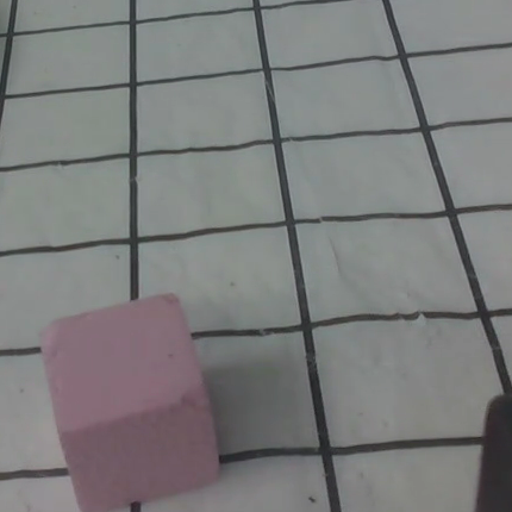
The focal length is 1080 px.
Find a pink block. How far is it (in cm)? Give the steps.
Location: (130, 398)
Endpoints: (106, 308), (154, 498)
Size in pixels = sqrt((154 - 106)^2 + (498 - 308)^2) = 196 px
Physical size: about 4.7 cm
Distance = focal length * physical size / size in pixels = 1080 * 4.7 / 196 = 25.9 cm
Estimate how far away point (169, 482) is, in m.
0.260
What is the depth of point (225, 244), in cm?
32.3
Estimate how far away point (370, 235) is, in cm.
31.9
